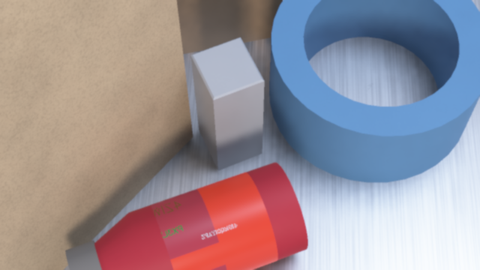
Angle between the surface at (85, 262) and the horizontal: 3°
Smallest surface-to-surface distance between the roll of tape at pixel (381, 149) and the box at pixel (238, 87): 14 millimeters
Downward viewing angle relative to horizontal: 60°
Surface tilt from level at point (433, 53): 90°
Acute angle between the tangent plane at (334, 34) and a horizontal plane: 90°
